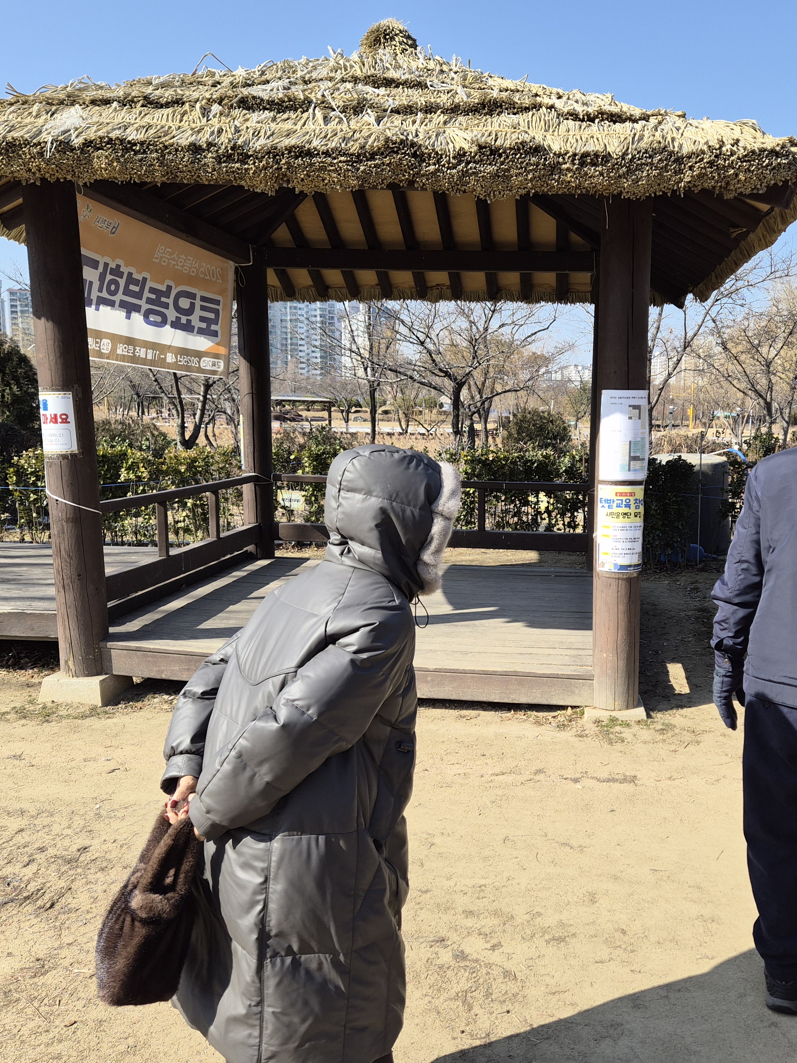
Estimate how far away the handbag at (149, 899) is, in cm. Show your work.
Endpoints: (161, 815), (118, 1005)
True size: about 37.6 cm
Size in pixels = sqrt((161 - 118)^2 + (1005 - 815)^2) = 195 px
Focal length: about 940 px
Distance = focal length * true size / size in pixels = 940 * 37.6 / 195 = 181.3 cm
